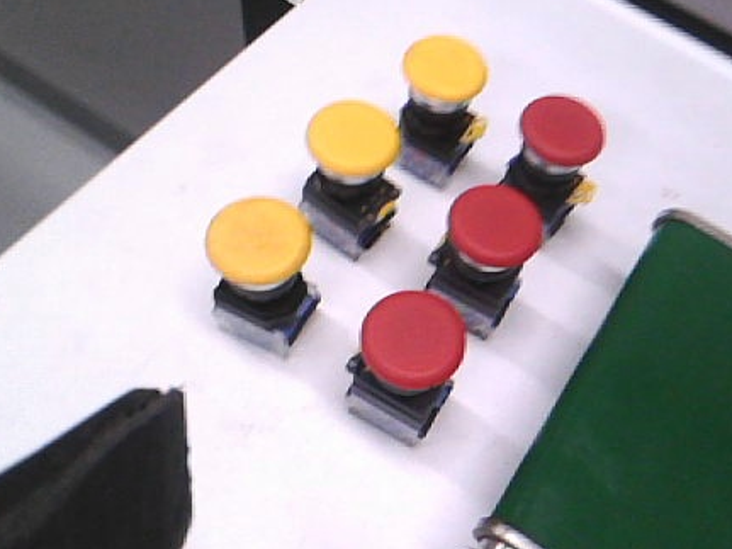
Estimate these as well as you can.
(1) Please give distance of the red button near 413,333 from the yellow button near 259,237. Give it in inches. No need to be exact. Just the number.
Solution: 3
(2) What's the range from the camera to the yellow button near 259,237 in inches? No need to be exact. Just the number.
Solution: 12
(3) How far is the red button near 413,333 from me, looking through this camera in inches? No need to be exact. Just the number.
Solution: 12
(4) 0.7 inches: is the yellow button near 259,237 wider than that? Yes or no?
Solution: yes
